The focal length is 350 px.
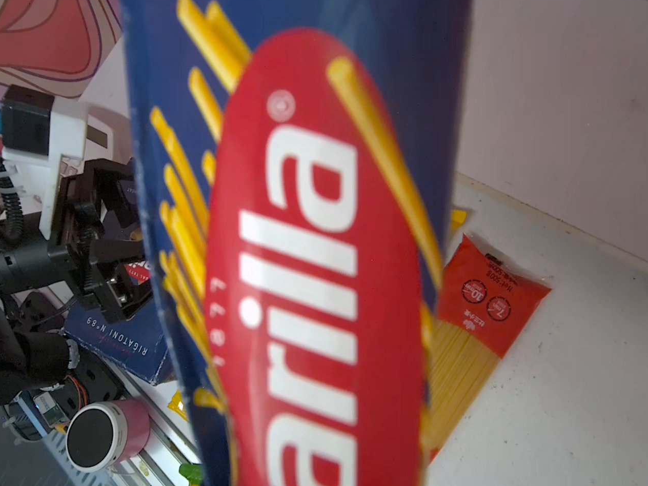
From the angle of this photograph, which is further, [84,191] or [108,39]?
[108,39]

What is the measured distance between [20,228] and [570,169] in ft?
1.442

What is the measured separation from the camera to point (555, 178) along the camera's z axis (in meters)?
0.305

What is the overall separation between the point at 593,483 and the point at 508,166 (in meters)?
0.264

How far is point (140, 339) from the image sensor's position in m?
0.336

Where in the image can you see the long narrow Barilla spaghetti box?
(304,218)

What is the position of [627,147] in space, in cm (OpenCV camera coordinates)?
(24.2, -7.1, 30.1)

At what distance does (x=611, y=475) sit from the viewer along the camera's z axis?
0.999 ft

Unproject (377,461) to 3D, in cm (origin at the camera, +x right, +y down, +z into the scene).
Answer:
(0.7, 2.9, 4.9)

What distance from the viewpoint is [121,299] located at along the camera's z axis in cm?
25.5

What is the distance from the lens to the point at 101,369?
1.304ft

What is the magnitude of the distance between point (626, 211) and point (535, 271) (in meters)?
0.084

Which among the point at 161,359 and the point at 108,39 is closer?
the point at 161,359

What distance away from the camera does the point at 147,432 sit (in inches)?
14.75

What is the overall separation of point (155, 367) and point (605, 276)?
43.5 cm

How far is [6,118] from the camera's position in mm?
202

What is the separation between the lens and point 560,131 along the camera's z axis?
313mm
